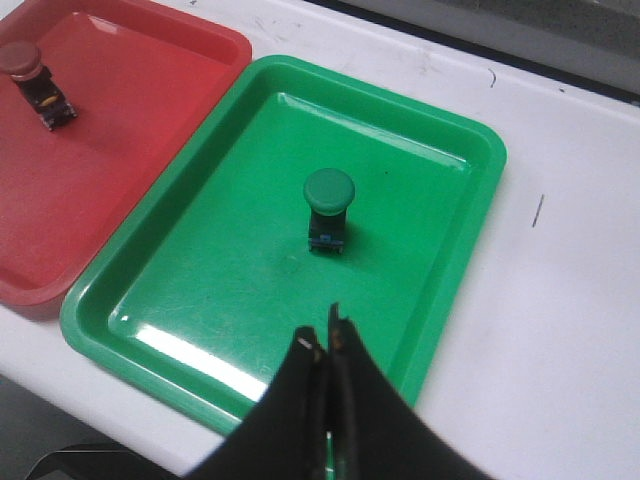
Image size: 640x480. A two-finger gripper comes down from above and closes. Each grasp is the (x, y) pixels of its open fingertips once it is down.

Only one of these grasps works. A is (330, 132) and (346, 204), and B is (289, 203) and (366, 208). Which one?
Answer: B

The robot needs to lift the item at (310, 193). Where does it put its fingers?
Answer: [[290, 207], [365, 213]]

